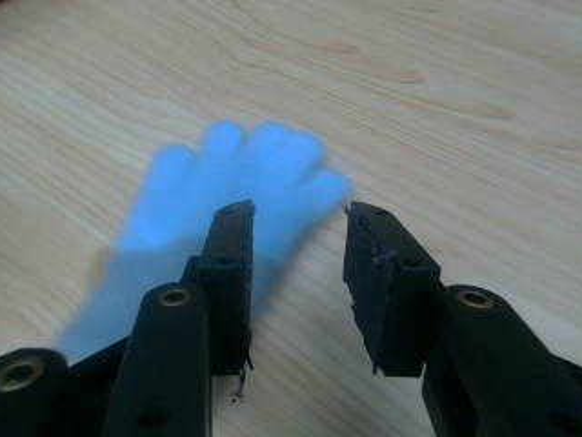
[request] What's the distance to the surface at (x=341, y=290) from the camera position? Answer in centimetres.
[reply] 16.1
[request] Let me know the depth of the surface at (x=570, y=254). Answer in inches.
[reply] 6.9
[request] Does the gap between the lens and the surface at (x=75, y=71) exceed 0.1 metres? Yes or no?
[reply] Yes.
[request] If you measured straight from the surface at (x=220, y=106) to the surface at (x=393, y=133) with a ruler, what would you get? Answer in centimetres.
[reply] 9.0
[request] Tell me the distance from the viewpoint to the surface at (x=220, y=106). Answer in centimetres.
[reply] 20.7
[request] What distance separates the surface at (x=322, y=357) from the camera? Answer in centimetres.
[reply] 14.8
